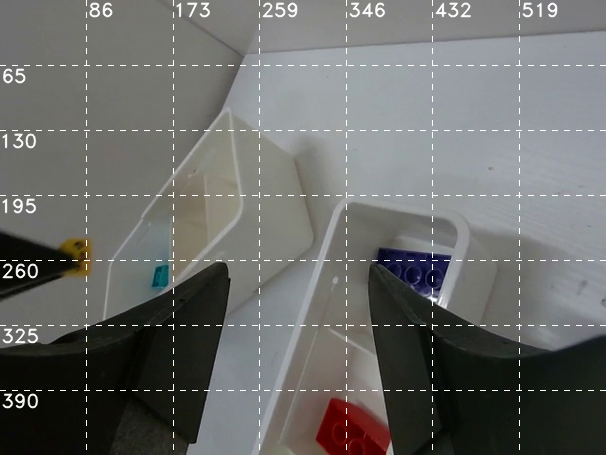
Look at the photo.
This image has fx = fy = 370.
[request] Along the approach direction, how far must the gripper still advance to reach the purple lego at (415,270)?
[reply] 0.056 m
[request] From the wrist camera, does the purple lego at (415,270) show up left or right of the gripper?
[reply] Right
